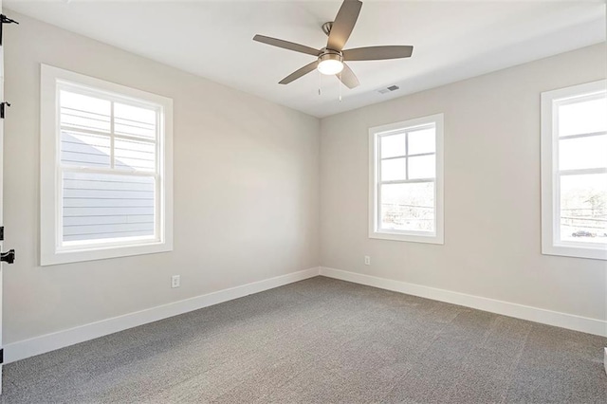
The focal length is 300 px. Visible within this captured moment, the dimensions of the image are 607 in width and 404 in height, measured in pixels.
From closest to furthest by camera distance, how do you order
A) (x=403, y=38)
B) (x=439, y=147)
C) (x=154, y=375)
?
1. (x=154, y=375)
2. (x=403, y=38)
3. (x=439, y=147)

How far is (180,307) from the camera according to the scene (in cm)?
346

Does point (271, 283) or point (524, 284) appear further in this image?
point (271, 283)

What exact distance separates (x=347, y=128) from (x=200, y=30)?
2.82m

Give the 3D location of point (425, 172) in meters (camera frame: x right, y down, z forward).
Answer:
(1.68, -0.41, 4.17)

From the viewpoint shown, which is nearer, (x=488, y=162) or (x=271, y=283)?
(x=488, y=162)

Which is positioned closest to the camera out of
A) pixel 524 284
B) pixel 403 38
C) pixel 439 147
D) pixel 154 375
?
pixel 154 375

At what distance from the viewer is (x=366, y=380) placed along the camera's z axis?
2162mm

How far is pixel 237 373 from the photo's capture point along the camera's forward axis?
2.26m

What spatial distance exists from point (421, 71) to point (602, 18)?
4.90ft

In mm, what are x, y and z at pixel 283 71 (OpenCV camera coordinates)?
(-236, -1511, 3500)

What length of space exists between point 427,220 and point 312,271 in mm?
2098

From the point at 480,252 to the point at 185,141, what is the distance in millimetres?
3742

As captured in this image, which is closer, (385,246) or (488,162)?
(488,162)

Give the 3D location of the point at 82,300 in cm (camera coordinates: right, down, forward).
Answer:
(-203, 90, 277)

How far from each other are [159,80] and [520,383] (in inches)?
166

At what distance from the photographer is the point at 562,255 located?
10.1 ft

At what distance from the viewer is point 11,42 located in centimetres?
243

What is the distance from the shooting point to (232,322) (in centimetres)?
320

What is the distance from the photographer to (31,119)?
253 cm

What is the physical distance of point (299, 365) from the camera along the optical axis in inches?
93.2

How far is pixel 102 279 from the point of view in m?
2.90

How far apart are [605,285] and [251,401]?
3389 mm
